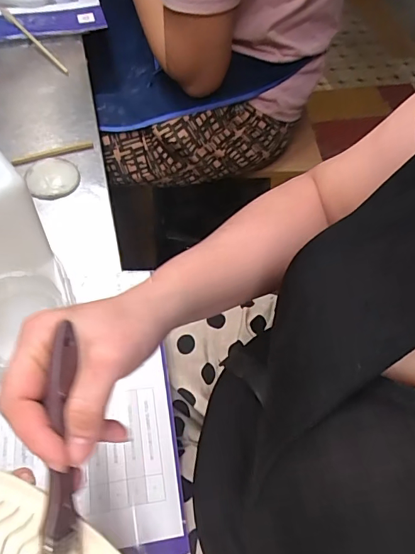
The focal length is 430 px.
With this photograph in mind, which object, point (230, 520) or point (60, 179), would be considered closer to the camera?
point (230, 520)

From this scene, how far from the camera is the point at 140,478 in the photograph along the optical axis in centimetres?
39.9

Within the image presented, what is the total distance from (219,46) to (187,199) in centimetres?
41.1

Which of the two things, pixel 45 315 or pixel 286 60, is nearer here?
pixel 45 315

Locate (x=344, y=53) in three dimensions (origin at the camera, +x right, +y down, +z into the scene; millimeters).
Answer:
(745, -1213, 2364)

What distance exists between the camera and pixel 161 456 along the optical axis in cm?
41.5

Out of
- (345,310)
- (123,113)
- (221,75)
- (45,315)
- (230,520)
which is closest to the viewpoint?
(345,310)

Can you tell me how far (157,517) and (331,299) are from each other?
0.889 feet

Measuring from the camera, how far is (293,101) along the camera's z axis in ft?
2.470

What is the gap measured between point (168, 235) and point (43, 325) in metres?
0.851

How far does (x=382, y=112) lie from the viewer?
1968 millimetres

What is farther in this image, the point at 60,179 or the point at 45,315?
the point at 60,179

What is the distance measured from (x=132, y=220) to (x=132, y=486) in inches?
28.03

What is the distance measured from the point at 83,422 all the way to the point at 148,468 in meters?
0.190

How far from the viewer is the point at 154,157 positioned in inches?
28.91

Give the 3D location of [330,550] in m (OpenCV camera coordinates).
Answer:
(0.053, 0.117, 0.186)

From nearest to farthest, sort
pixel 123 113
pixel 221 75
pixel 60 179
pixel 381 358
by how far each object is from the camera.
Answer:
pixel 381 358
pixel 60 179
pixel 221 75
pixel 123 113

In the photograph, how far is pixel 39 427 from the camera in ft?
0.760

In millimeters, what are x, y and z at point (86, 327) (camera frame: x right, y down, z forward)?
(-70, 29, 253)

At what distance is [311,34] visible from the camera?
0.665 metres

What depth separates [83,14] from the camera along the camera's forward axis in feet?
2.565

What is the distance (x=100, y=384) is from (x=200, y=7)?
1.668 ft

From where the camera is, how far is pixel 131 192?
0.943m
